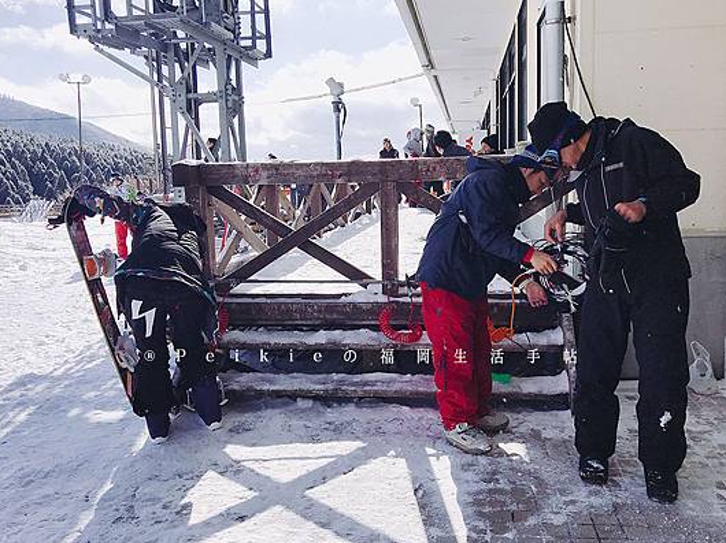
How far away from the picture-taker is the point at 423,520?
2.81 m

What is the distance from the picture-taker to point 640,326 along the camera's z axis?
2945 millimetres

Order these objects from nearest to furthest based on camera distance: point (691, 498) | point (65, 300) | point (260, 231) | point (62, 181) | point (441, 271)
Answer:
point (691, 498) < point (441, 271) < point (65, 300) < point (260, 231) < point (62, 181)

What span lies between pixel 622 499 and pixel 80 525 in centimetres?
228

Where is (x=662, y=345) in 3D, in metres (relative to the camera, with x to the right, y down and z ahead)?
(1.26, 0.31, 2.87)

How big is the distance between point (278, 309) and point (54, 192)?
111ft

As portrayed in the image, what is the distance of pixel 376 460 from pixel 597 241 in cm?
150

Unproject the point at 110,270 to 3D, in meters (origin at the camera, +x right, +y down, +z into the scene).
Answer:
(-1.46, -0.01, 3.98)

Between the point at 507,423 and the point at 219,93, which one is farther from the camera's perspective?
the point at 219,93

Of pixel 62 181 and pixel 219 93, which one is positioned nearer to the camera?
pixel 219 93

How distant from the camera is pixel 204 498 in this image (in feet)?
10.1

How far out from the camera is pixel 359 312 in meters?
4.36

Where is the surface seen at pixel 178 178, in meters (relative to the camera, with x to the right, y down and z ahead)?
(-1.19, -0.60, 4.44)

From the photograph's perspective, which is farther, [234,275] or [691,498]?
[234,275]

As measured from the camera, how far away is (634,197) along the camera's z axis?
2.84 metres

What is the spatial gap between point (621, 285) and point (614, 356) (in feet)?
1.11

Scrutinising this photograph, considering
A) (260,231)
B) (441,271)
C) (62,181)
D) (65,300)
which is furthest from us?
(62,181)

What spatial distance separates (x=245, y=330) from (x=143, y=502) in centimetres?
166

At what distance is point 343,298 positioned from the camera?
4.43 meters

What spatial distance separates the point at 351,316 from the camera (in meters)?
4.36

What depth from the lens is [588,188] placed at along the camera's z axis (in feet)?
10.2

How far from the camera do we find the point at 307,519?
9.39ft

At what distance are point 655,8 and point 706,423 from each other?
2.46 metres
